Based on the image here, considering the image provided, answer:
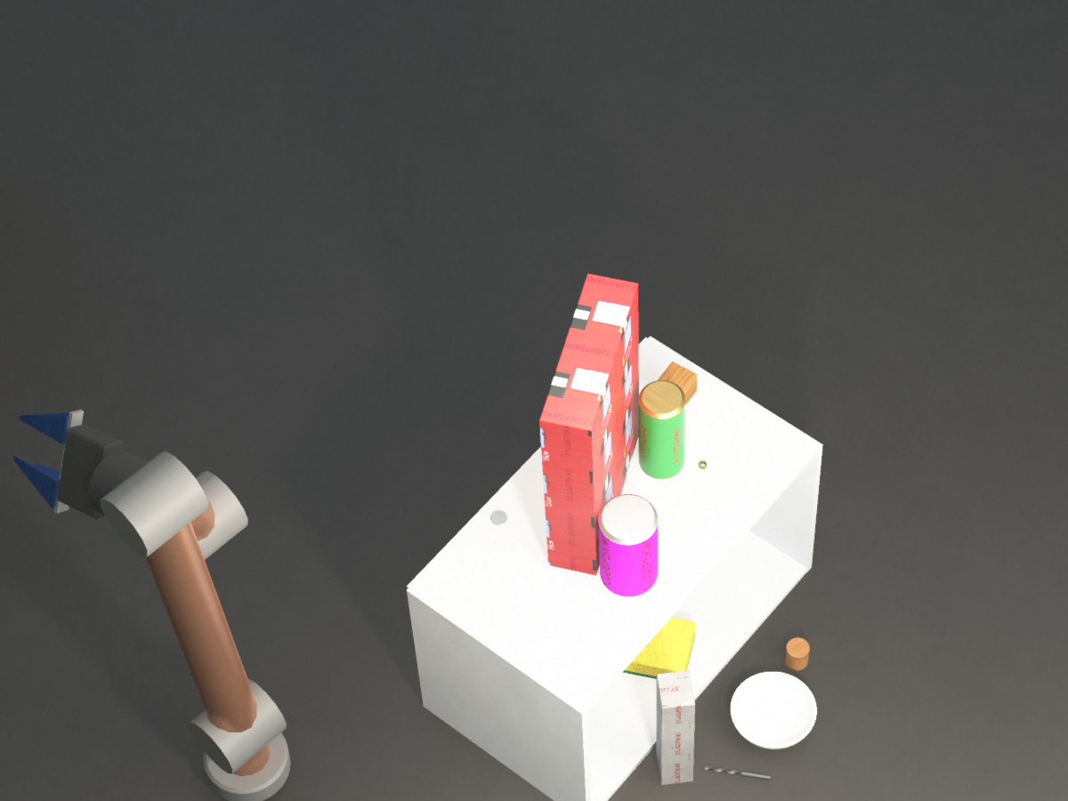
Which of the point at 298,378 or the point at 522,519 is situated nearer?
the point at 522,519

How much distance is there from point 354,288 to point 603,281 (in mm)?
793

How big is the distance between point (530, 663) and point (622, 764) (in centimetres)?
28.7

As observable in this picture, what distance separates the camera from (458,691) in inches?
128.19

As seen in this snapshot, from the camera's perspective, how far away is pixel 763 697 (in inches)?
132.12

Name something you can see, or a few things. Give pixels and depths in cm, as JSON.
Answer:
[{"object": "can", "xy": [628, 545], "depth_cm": 303.2}, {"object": "coin", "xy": [498, 517], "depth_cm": 319.4}]

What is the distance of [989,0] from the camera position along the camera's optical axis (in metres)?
3.99

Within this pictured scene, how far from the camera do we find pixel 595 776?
10.835ft

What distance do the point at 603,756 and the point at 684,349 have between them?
0.61m

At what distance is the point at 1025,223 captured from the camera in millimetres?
3761

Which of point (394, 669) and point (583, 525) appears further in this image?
point (394, 669)

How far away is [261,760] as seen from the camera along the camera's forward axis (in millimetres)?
3279

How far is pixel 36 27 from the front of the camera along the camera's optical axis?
4.03 meters

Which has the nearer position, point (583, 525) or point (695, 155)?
point (583, 525)

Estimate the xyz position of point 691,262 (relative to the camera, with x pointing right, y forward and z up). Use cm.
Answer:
(21.3, 374.4, 18.7)

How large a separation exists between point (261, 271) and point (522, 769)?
0.85m

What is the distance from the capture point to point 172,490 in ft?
9.48

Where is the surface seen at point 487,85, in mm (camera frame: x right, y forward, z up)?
(-66, 3935, 448)
